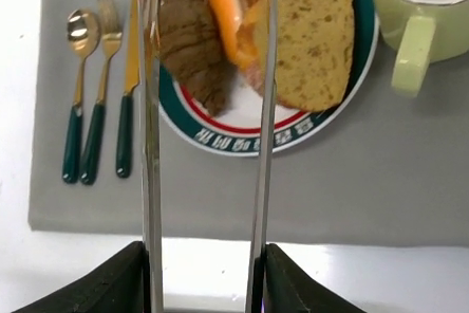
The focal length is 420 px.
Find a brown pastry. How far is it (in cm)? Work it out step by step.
Position in the image: (190, 38)
Edges: (159, 52), (217, 29)
Span in the image = sqrt((217 - 159)^2 + (52 - 29)^2) = 62 px
Real span ≈ 5.0 cm
Depth = focal length * real span / span in the image = 420 * 5.0 / 62 = 33.9 cm
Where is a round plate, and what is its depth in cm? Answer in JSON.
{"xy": [237, 140], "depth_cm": 34.9}
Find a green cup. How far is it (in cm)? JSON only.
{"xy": [443, 3], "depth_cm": 20.9}
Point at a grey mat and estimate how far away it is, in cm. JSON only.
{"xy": [348, 183], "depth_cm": 32.3}
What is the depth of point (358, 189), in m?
0.319
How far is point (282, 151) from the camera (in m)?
0.346
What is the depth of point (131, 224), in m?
0.399
